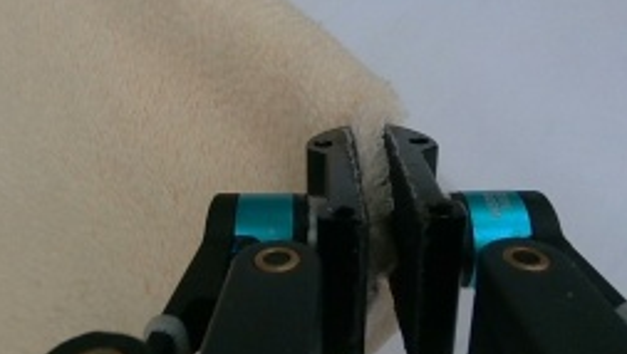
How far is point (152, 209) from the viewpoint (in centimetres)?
17.5

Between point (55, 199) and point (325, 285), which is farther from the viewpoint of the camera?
point (55, 199)

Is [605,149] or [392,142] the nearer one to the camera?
[392,142]

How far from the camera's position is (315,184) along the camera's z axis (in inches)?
4.04

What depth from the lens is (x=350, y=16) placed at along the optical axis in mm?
213

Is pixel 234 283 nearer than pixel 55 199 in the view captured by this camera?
Yes

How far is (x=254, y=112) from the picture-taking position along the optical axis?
0.154 m

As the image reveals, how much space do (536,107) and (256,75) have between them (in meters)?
0.106

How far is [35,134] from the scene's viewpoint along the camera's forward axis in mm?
194

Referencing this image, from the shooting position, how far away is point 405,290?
0.297 ft

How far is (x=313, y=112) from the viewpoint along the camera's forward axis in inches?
5.51

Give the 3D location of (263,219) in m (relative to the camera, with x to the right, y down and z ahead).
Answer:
(-0.008, 0.007, 0.087)

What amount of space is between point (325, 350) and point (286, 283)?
0.022 m

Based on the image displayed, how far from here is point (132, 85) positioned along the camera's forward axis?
0.590ft

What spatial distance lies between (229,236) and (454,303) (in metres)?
0.036

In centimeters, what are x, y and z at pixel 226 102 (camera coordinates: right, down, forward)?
(-2.6, -2.2, 16.1)

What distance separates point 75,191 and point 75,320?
0.143 feet

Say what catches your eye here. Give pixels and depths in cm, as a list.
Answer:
- towel (11, 105): 20.1 cm
